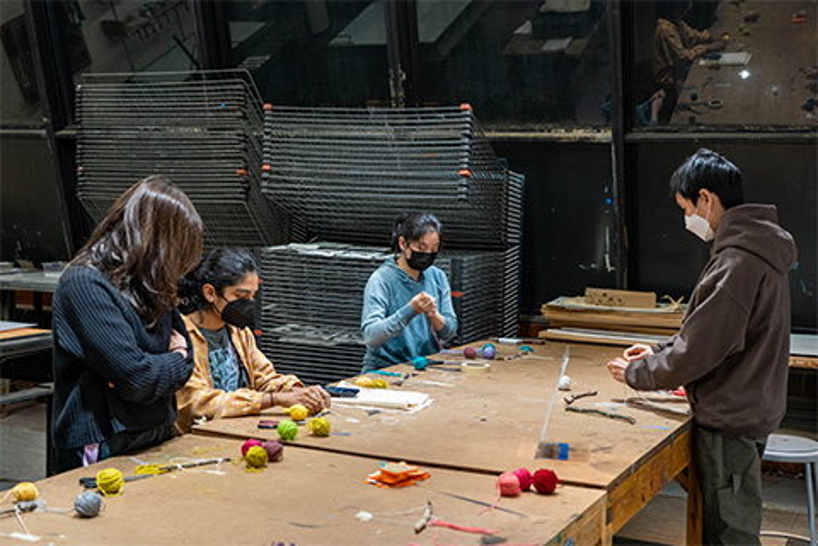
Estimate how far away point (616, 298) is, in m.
5.230
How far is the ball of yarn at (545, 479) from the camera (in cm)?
249.6
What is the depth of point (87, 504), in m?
2.301
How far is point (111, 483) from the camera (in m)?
2.459
